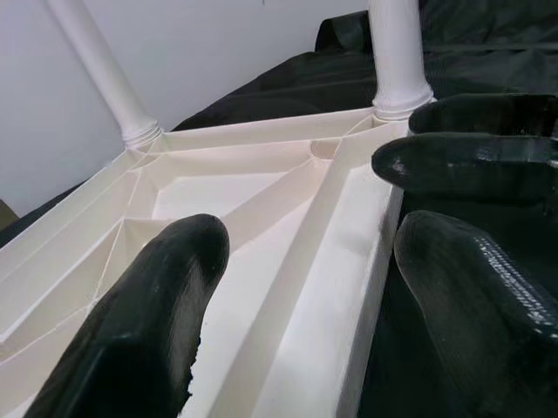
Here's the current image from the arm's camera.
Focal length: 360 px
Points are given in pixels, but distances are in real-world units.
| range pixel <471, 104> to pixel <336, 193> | 9 cm |
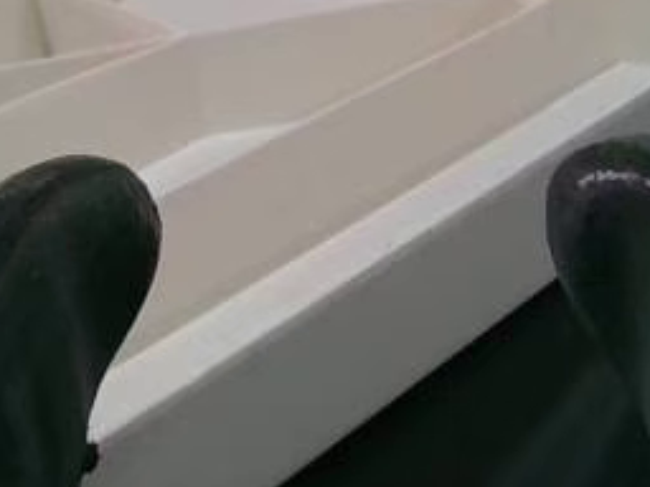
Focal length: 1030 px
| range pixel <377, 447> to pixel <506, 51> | 11 cm |
